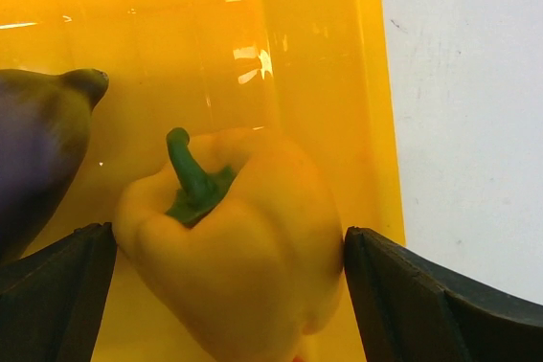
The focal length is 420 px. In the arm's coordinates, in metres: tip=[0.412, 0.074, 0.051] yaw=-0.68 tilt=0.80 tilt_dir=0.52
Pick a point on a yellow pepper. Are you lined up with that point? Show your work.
Yellow pepper: pixel (245, 240)
Going straight down, the gripper lands at: (227, 232)
Offset right in the image ≈ -0.006 m (measured parallel to the ground, though from here the point appears right of the landing spot)
Offset up in the image ≈ 0.006 m
Image right, in the arm's axes = (cos(yaw), sin(yaw)) = (cos(-0.68), sin(-0.68)) = (0.778, -0.629)
Image up, in the arm's axes = (-sin(yaw), cos(yaw)) = (0.629, 0.778)
Move = offset right × image right + offset up × image up = -0.006 × (0.778, -0.629) + 0.006 × (0.629, 0.778) = (-0.001, 0.008) m
Target = tip + move = (0.412, 0.074) + (-0.001, 0.008) = (0.411, 0.082) m
Distance to move = √((-0.001)² + 0.008²) = 0.008 m
Lined up (within 0.02 m)? 0.008 < 0.02, so yes
